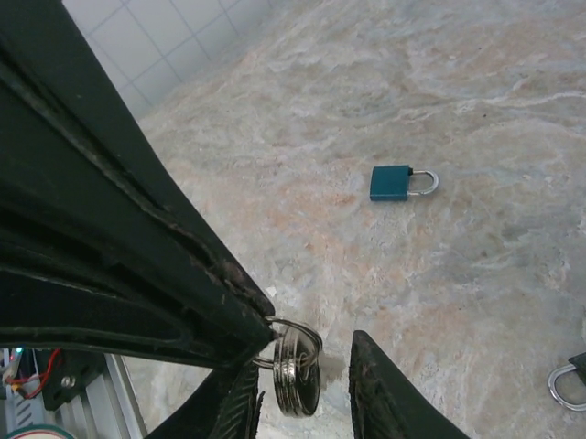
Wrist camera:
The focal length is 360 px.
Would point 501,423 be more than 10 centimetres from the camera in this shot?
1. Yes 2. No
1
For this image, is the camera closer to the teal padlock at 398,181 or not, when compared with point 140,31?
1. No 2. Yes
2
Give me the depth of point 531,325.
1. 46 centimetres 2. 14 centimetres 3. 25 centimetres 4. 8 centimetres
3
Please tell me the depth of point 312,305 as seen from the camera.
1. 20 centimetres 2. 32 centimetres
2
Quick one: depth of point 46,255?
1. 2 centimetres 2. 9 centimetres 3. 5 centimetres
3
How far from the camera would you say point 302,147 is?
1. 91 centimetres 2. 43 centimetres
2
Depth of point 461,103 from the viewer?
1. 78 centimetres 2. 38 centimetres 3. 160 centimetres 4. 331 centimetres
2
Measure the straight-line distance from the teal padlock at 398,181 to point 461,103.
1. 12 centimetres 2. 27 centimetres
1
